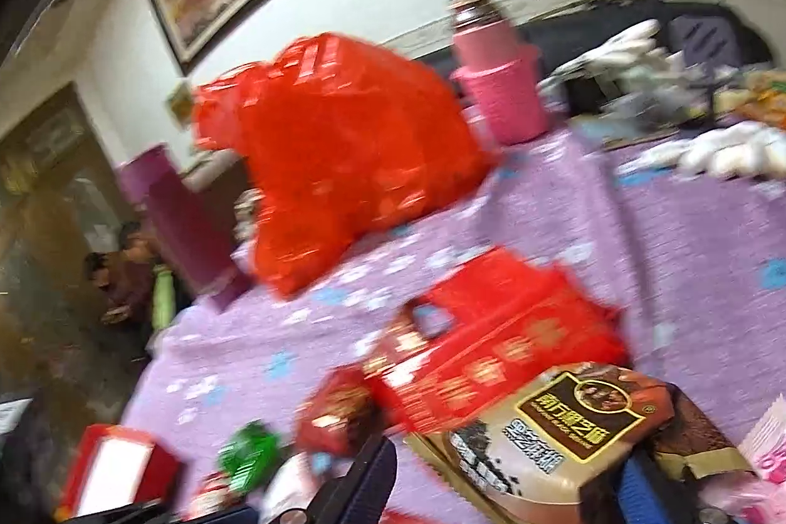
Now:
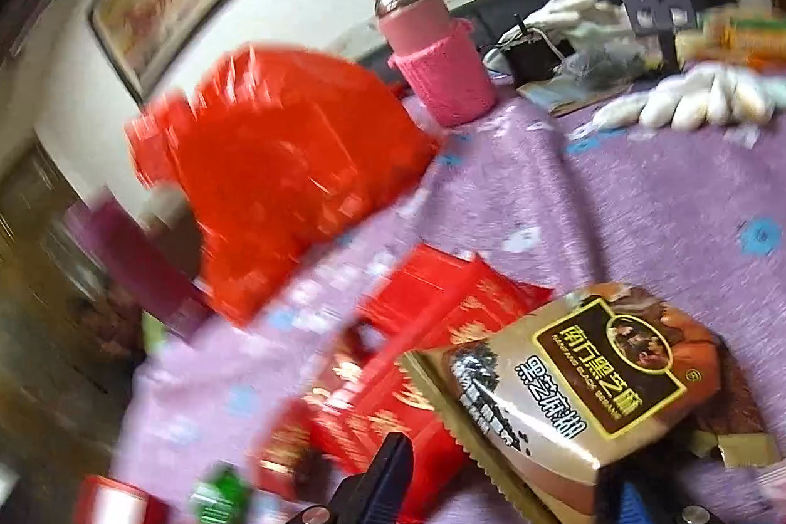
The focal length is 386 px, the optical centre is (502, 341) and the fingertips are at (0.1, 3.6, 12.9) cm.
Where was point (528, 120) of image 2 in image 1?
[583, 149]
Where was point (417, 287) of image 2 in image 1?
[493, 281]
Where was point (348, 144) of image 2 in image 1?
[420, 143]
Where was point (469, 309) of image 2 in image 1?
[547, 306]
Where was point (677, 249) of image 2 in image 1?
[709, 276]
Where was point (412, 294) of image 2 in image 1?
[488, 287]
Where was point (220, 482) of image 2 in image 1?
[253, 438]
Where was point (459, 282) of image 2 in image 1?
[536, 283]
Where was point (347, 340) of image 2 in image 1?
[410, 319]
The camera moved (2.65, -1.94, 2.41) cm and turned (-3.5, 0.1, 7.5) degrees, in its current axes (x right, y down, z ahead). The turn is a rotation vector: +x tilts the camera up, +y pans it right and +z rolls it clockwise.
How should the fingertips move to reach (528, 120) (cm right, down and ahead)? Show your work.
In image 1: (583, 149)
Lens distortion: too large to triangulate
Depth: about 27.8 cm
Right of the camera: about 2.1 cm
Down from the camera: about -18.1 cm
Offset = (right, down, depth) - fingertips = (2.1, -18.1, 27.8) - (0.1, 3.6, 12.9) = (2.0, -21.7, 14.9) cm
Would closing now pinch that exact spot? no
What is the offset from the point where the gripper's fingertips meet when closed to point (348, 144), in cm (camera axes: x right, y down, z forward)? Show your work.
In image 1: (420, 143)
Lens distortion: too large to triangulate
Depth: about 25.3 cm
Right of the camera: about -11.9 cm
Down from the camera: about -15.2 cm
Offset = (right, down, depth) - fingertips = (-11.9, -15.2, 25.3) - (0.1, 3.6, 12.9) = (-12.0, -18.8, 12.4) cm
Would closing now pinch that exact spot? no
